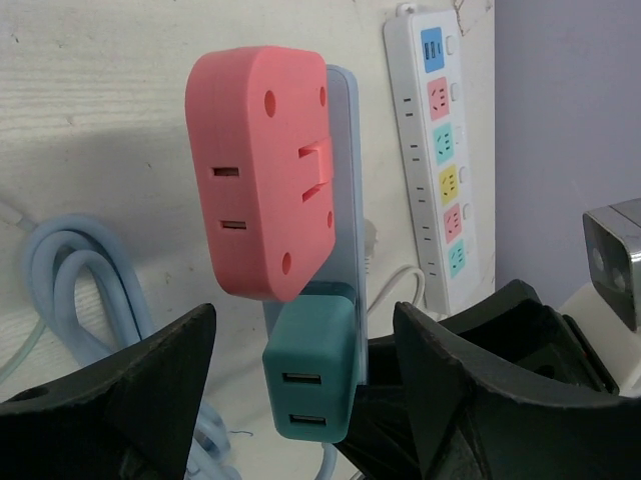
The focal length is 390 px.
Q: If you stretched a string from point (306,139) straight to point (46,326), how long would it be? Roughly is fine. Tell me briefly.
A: The real-world distance between point (306,139) and point (46,326) is approximately 17 centimetres.
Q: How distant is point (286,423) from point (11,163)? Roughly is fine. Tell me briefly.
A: A string stretched from point (11,163) to point (286,423) would measure 17 centimetres.
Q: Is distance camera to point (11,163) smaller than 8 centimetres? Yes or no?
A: No.
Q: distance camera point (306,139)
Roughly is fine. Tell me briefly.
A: From the viewpoint of this photo, point (306,139) is 11 centimetres away.
